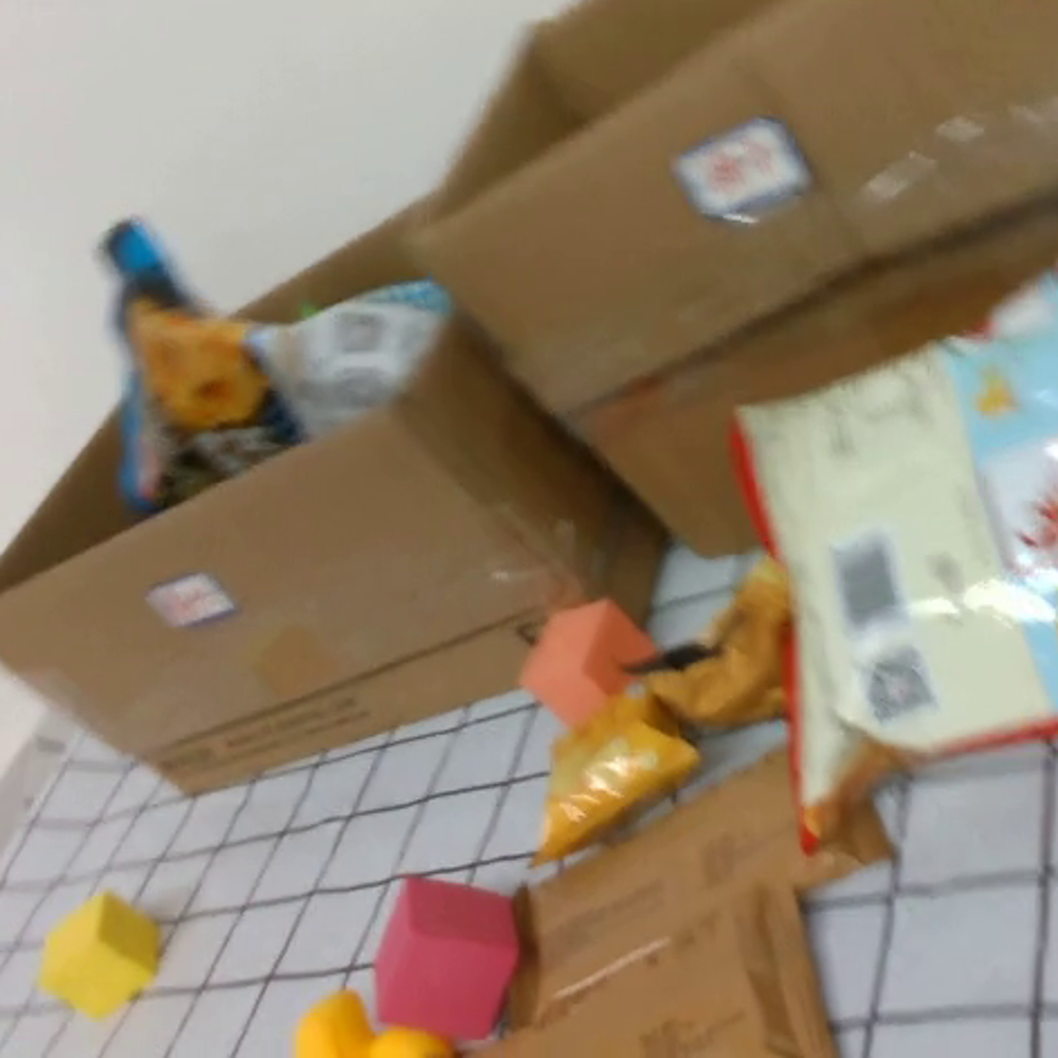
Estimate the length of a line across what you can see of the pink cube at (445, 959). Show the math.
Actual size ~ 4.3 cm
Opposite edges: (381, 945), (510, 974)
Size in pixels = sqrt((510 - 381)**2 + (974 - 945)**2) = 132 px
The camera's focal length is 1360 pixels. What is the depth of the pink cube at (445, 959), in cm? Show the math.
Distance from the camera = focal length * actual size / size in pixels = 1360 * 4.3 / 132 = 44.3 cm
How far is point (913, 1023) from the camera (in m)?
0.37
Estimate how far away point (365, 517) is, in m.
0.53
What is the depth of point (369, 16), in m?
0.63
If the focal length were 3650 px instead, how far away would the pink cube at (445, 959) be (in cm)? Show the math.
Distance from the camera = focal length * actual size / size in pixels = 3650 * 4.3 / 132 = 118.9 cm
